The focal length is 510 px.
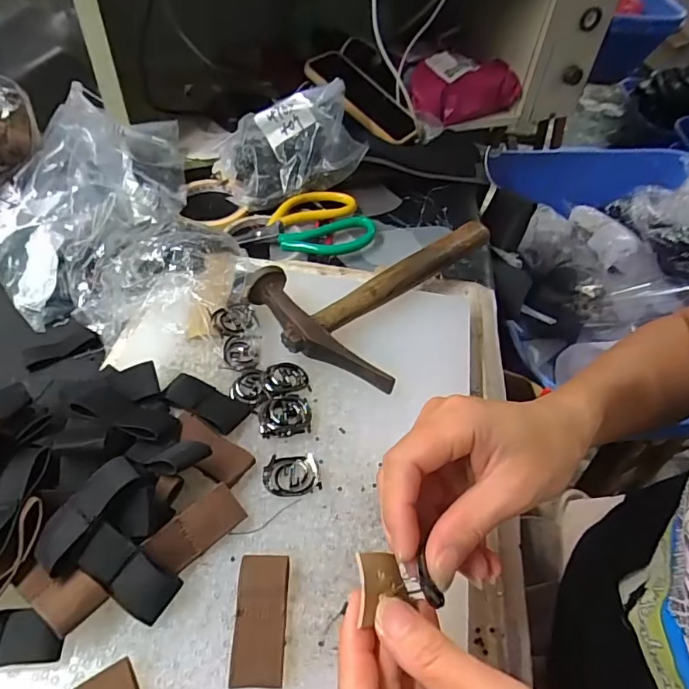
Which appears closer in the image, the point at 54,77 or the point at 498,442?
the point at 498,442

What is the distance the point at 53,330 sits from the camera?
1.474 ft

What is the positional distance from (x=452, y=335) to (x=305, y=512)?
0.659 ft

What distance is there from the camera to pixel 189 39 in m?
0.685

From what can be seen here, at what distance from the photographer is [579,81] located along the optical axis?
0.738 metres

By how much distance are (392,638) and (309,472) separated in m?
0.132

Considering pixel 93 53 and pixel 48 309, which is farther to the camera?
pixel 93 53

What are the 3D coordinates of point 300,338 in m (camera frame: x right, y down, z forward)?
(-0.032, -0.004, 0.367)

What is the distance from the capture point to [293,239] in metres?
0.527

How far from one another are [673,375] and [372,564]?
254mm

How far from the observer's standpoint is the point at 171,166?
57.8 centimetres

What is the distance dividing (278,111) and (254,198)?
0.096 meters

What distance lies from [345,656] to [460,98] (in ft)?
2.318

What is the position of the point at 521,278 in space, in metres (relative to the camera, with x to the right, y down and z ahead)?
(0.209, -0.077, 0.596)

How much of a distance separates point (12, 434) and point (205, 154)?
1.454 ft

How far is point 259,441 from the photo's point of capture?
333 millimetres

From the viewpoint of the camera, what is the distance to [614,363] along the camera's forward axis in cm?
33.0

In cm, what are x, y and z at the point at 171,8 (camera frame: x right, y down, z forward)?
(-21.0, -40.8, 61.5)

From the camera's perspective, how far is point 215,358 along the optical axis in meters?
0.379

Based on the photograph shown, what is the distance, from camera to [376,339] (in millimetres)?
408

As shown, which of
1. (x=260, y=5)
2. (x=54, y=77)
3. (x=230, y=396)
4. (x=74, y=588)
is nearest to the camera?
(x=74, y=588)

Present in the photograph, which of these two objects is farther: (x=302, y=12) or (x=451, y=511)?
(x=302, y=12)

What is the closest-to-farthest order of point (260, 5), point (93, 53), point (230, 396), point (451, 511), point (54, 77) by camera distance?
point (451, 511) < point (230, 396) < point (93, 53) < point (260, 5) < point (54, 77)
